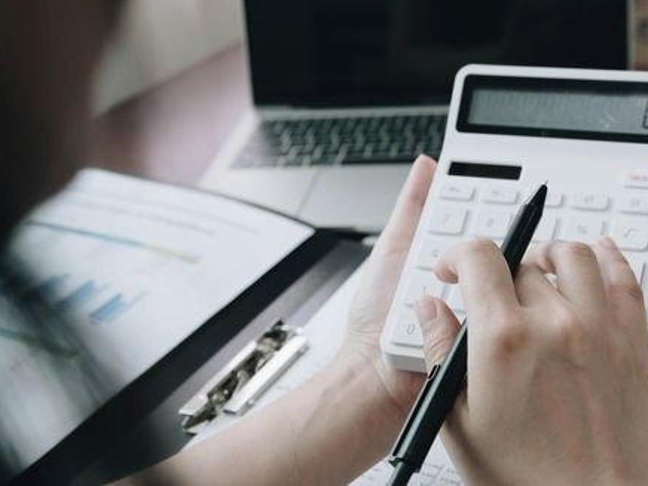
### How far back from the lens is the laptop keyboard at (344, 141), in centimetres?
Approx. 100.6 cm.

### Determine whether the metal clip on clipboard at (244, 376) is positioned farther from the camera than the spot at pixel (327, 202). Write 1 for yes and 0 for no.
0

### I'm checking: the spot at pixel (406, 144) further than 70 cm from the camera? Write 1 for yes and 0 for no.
1

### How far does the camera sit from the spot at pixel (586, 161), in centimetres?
Approx. 73.9 cm.

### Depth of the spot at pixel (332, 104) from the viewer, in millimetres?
Approx. 1058 mm.

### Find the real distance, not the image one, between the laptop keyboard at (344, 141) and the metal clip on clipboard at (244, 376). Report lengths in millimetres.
Approx. 303 mm.

